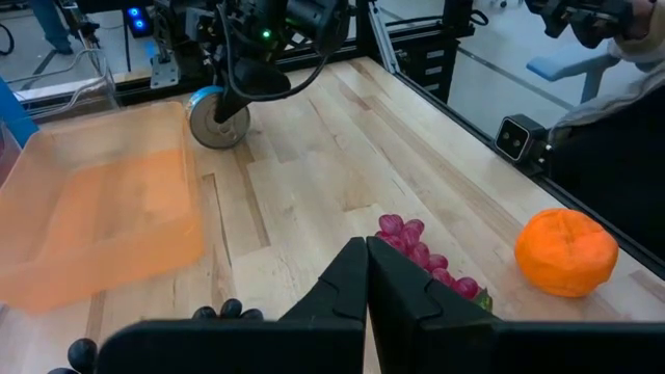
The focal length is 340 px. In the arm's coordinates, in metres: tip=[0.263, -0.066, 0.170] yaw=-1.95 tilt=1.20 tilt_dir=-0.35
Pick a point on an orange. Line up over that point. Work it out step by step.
Orange: pixel (566, 252)
Going straight down, the gripper lands: below the image
Offset right in the image ≈ 0.166 m
Offset up in the image ≈ 0.099 m
Image right, in the arm's axes = (cos(yaw), sin(yaw)) = (cos(-1.95), sin(-1.95)) = (-0.370, -0.929)
Image up, in the arm's axes = (-sin(yaw), cos(yaw)) = (0.929, -0.370)
Move = offset right * image right + offset up * image up = 0.166 * (-0.370, -0.929) + 0.099 * (0.929, -0.370) = (0.031, -0.191) m
Target = tip + move = (0.263, -0.066) + (0.031, -0.191) = (0.294, -0.257) m
Length of the move = sqrt(0.031^2 + (-0.191)^2) = 0.193 m
Lined up before the move (within 0.02 m)? 0.193 >= 0.02, so no
